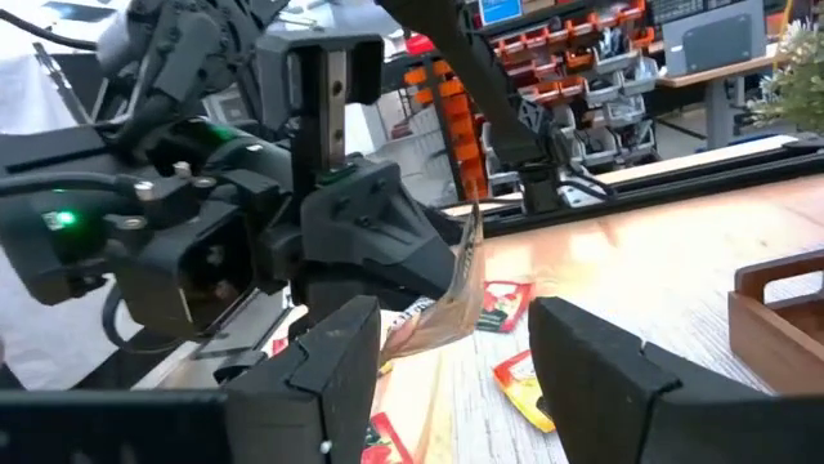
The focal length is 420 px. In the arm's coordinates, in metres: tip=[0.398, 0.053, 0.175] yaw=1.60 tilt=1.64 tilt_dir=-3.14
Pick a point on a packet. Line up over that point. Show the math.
Packet: at (453, 309)
Going straight down, the gripper lands: below the picture
Error right in the picture: about -0.003 m
Error up in the picture: about 0.040 m
Picture right, in the arm's axes = (cos(yaw), sin(yaw)) = (cos(1.60), sin(1.60)) = (-0.029, 1.000)
Picture up, in the arm's axes = (-sin(yaw), cos(yaw)) = (-1.000, -0.029)
Move = error right * picture right + error up * picture up = -0.003 * (-0.029, 1.000) + 0.040 * (-1.000, -0.029) = (-0.040, -0.004) m
Target = tip + move = (0.398, 0.053) + (-0.040, -0.004) = (0.358, 0.049) m
Distance to move = sqrt((-0.040)^2 + (-0.004)^2) = 0.040 m
Lined up before moving (within 0.02 m)? 0.040 >= 0.02, so no
